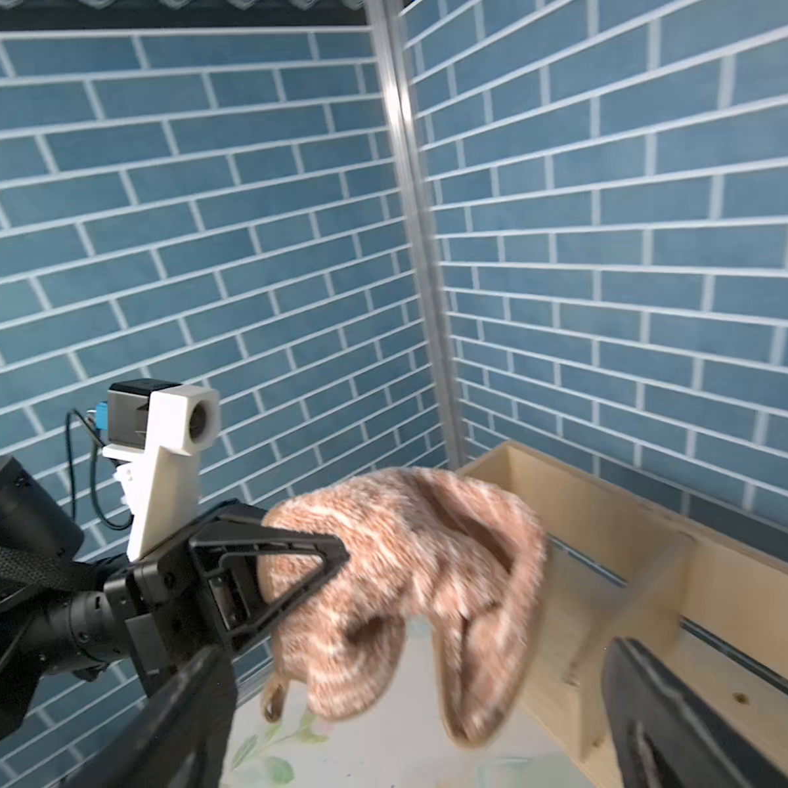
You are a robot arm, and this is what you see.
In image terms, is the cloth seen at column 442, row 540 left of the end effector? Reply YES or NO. NO
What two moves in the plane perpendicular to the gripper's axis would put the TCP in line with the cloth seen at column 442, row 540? 1.7 cm to the right, then 8.5 cm down
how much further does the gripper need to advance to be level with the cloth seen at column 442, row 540 approx. 12.5 cm
